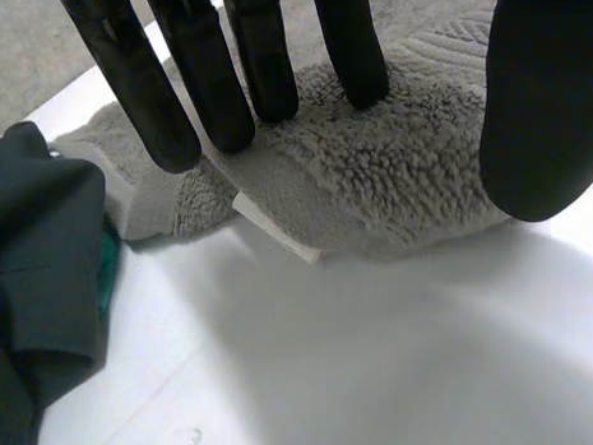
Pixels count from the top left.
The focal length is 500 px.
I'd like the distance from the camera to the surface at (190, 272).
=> 199 millimetres
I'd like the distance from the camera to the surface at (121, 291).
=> 212 millimetres
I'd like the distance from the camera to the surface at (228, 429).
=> 143 millimetres
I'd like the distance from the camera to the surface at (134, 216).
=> 228 millimetres
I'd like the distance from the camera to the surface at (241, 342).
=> 162 millimetres
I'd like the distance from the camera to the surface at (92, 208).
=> 223 millimetres
